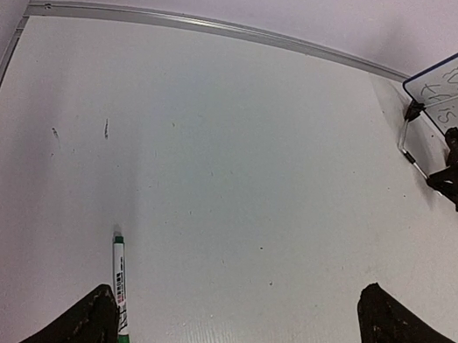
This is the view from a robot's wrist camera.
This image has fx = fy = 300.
If you kept only the pixel columns with index below width / 2, would the marker at (x=119, y=259) still be visible?
Answer: yes
In the camera's view, shifting the gripper which way, left or right, would narrow the sideways gap to the marker at (x=119, y=259)?
Answer: left
